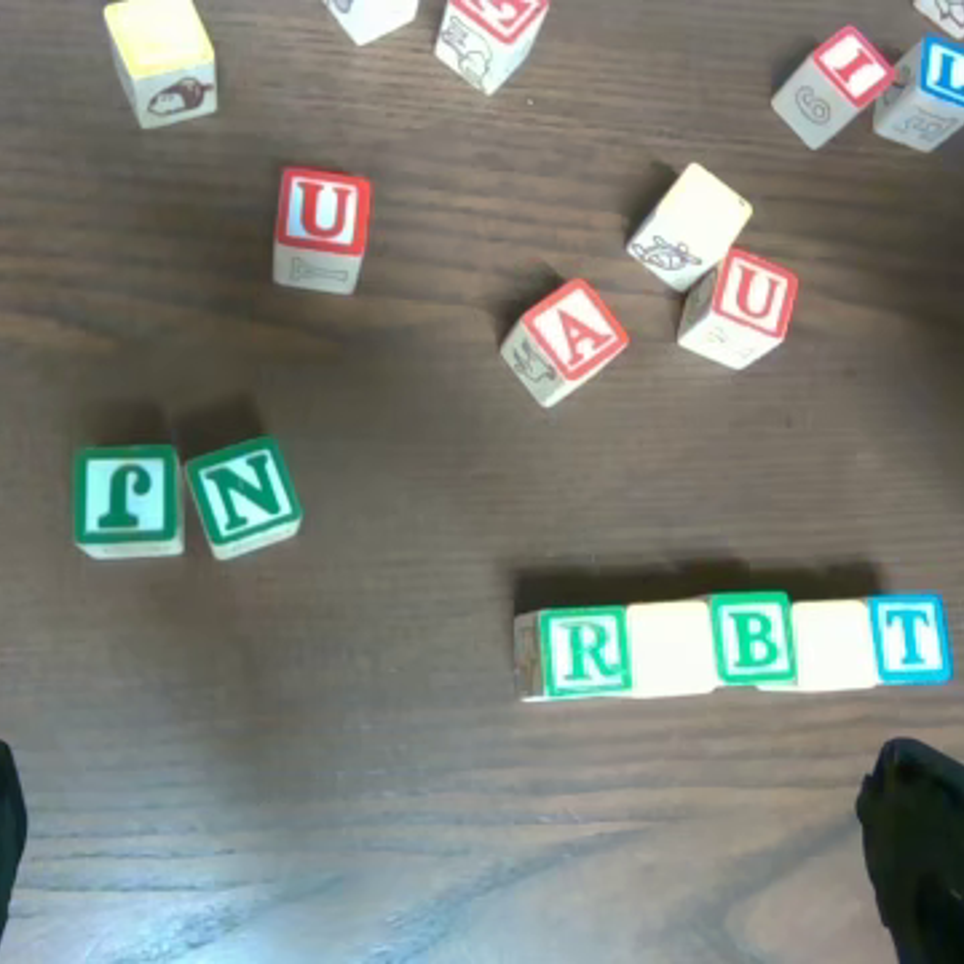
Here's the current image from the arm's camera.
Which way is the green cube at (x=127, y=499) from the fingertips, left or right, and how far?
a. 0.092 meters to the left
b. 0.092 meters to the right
a
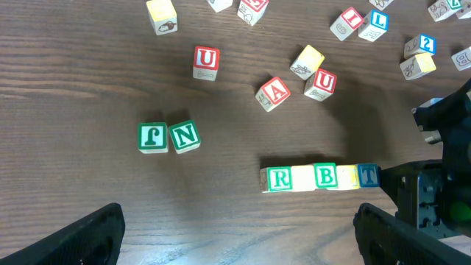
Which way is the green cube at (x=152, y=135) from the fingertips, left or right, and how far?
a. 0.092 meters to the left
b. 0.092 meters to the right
a
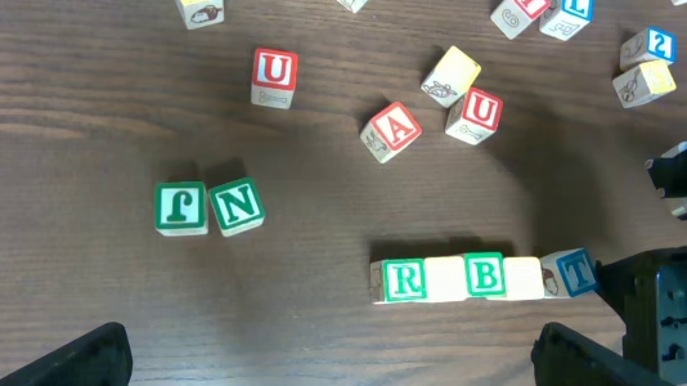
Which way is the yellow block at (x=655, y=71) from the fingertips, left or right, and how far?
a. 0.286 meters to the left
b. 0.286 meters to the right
b
